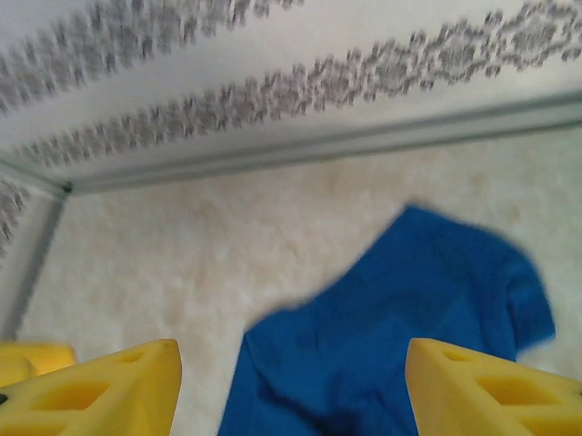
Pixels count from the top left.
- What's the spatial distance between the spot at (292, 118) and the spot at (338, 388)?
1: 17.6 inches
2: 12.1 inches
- 2
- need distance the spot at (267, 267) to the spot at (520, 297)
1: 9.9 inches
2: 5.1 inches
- 1
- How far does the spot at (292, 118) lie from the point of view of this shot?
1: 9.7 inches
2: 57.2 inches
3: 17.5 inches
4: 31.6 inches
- 3
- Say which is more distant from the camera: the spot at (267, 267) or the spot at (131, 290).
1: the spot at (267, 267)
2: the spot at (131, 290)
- 2
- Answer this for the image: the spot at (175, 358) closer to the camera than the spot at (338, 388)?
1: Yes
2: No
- 1
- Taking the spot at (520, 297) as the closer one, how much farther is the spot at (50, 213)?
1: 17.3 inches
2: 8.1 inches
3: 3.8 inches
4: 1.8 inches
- 1
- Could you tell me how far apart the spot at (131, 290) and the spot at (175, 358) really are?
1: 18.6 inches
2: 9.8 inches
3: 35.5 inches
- 1
